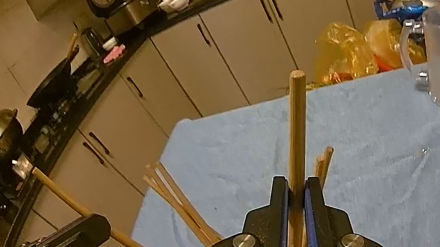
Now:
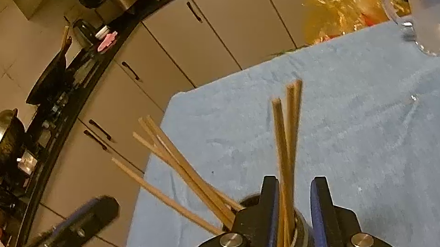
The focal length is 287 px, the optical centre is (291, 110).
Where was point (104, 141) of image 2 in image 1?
[103, 155]
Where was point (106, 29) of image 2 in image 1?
[114, 41]
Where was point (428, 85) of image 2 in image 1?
[439, 139]
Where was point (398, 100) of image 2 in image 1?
[409, 152]
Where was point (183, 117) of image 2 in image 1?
[188, 146]
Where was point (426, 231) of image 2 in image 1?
out of view
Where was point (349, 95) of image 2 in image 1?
[359, 143]
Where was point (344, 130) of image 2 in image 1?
[353, 179]
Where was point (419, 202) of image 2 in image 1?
out of view
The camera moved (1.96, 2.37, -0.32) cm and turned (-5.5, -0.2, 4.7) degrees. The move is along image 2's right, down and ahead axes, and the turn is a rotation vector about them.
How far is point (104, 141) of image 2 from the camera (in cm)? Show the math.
Same point in image 1: (103, 155)
Lens distortion: too large to triangulate
Depth ≈ 101.3 cm
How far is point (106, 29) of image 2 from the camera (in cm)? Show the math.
Same point in image 1: (114, 41)
Lens distortion: too large to triangulate
Depth ≈ 139.9 cm
